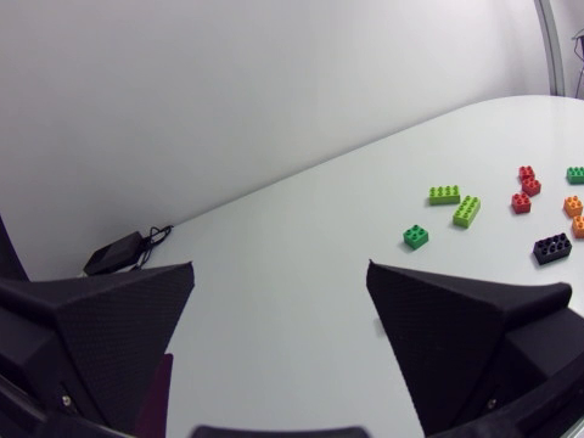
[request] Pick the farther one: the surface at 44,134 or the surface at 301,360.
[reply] the surface at 44,134
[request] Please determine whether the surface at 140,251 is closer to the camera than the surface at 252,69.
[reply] nope
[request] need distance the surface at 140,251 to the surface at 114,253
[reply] 89 mm
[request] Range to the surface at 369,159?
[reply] 736 mm
